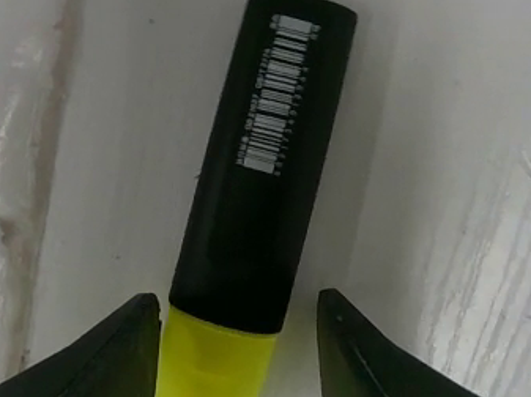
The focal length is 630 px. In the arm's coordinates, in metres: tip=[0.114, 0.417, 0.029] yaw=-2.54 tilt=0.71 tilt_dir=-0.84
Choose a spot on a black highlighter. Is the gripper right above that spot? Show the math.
Black highlighter: pixel (265, 174)
Spot straight below the gripper: (238, 305)
Error right in the picture ≈ 0.009 m
Error up in the picture ≈ 0.033 m
Picture right, in the arm's axes = (cos(yaw), sin(yaw)) = (cos(-2.54), sin(-2.54)) = (-0.824, -0.566)
Picture up, in the arm's axes = (-sin(yaw), cos(yaw)) = (0.566, -0.824)
Move = error right × picture right + error up × picture up = 0.009 × (-0.824, -0.566) + 0.033 × (0.566, -0.824) = (0.011, -0.032) m
Goal = tip + move = (0.114, 0.417) + (0.011, -0.032) = (0.125, 0.385) m
Distance to move = √(0.011² + (-0.032)²) = 0.034 m
Lined up (within 0.02 m)? 0.034 ≥ 0.02, so no
